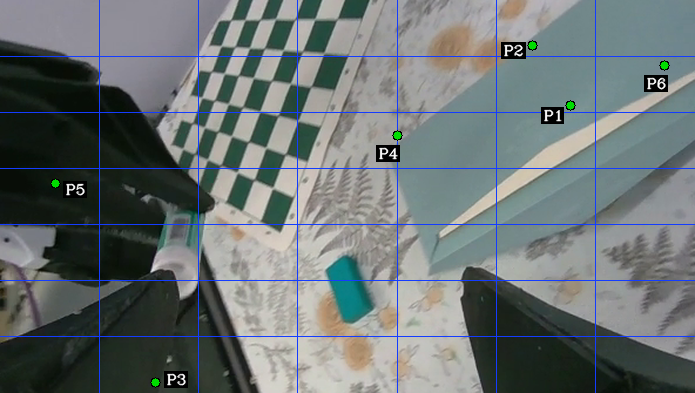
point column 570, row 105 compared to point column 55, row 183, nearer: point column 55, row 183
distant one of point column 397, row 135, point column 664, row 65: point column 397, row 135
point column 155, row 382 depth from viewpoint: 12.4 centimeters
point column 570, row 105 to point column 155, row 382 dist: 30.7 centimeters
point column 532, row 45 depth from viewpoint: 37.0 centimeters
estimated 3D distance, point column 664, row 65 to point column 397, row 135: 19.3 centimeters
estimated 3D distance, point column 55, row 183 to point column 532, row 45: 31.8 centimeters
